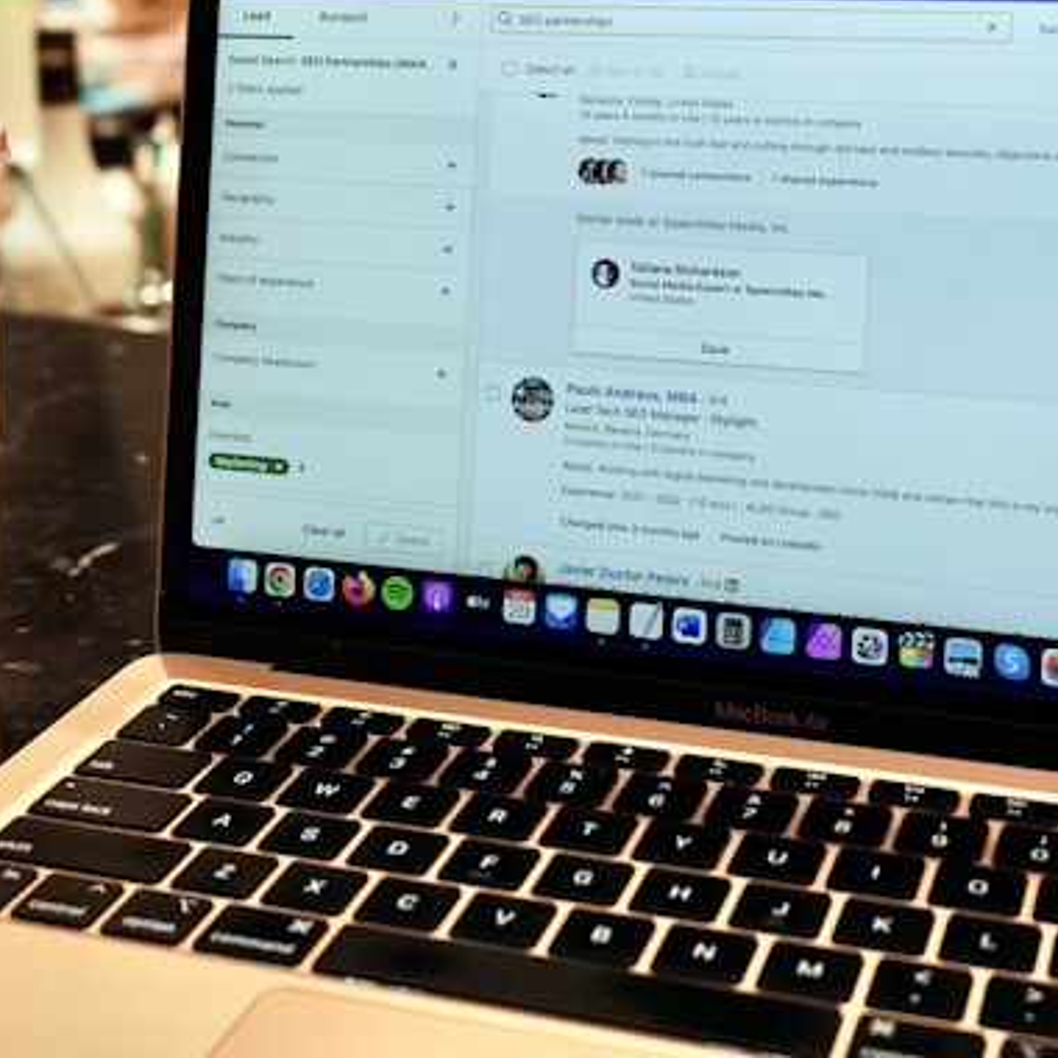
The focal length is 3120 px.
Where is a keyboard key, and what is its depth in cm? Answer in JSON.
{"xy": [583, 995], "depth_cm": 53.6}
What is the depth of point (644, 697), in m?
0.62
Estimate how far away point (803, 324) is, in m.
0.62
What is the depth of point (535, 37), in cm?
64.8
